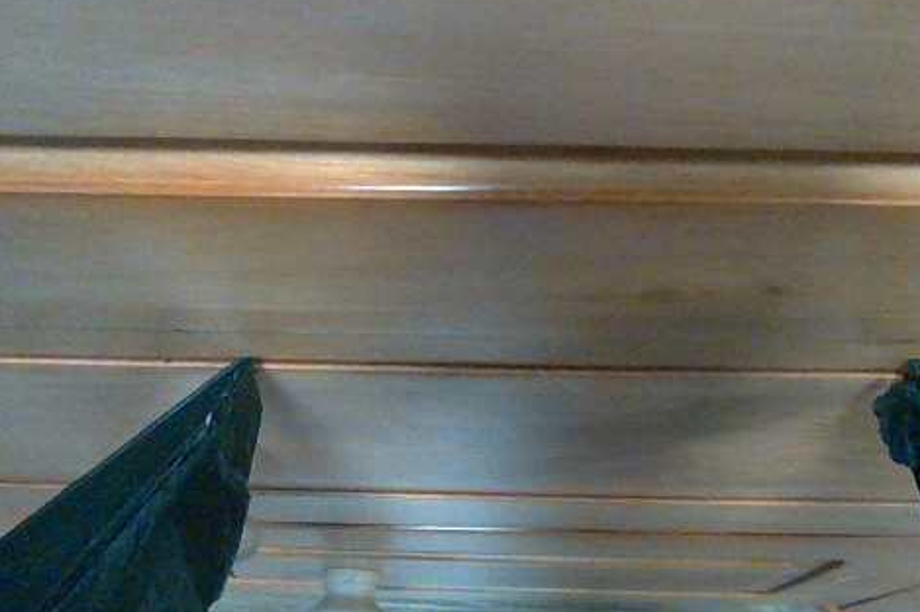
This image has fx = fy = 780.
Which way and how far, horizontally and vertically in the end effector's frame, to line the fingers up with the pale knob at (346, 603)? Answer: Left by 5.3 centimeters; down by 14.6 centimeters
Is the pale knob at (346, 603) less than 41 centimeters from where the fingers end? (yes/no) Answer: Yes
